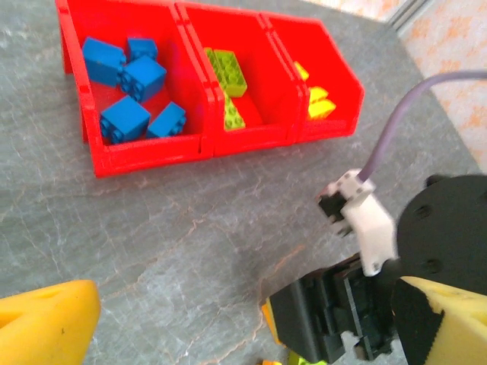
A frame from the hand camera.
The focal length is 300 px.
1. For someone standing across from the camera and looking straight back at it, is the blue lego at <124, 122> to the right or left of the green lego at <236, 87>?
right
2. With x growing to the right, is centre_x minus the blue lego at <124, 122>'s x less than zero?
no
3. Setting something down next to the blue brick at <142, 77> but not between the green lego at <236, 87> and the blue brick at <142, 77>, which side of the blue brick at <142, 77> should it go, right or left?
left
